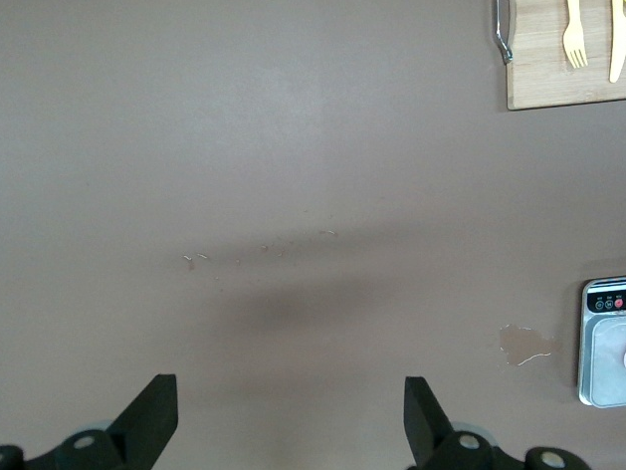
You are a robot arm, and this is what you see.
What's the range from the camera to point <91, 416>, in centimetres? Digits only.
57.5
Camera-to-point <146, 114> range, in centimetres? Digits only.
50.2
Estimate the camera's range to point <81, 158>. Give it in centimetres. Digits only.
50.8
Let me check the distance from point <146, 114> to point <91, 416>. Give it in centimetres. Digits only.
45.2
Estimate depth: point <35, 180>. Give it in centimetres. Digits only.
51.1
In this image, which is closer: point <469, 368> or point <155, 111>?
point <155, 111>
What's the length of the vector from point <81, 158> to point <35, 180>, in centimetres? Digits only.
6.8
